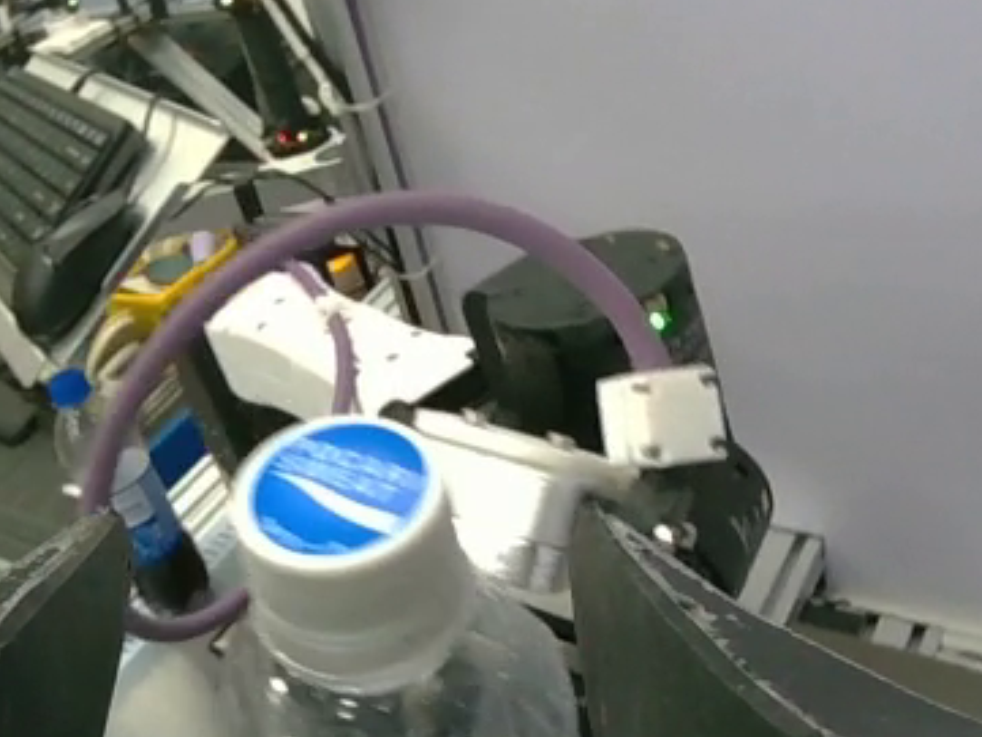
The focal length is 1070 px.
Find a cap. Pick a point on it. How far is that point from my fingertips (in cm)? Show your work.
Where the fingertips would meet: at (351, 534), depth ≈ 14.9 cm
Cap: at (357, 569), depth ≈ 13.3 cm
Ahead = object depth - fingertip depth = 13.3 - 14.9 = -1.6 cm
Right of the fingertips ≈ 0.1 cm
Down from the fingertips ≈ 0.2 cm
Total distance = √(ahead² + right² + down²) = √((-1.6)² + 0.1² + 0.2²) = 1.6 cm
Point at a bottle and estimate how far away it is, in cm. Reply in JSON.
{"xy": [398, 708], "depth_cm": 14.7}
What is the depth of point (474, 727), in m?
0.150
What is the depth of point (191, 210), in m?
0.812
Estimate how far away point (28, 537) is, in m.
2.421
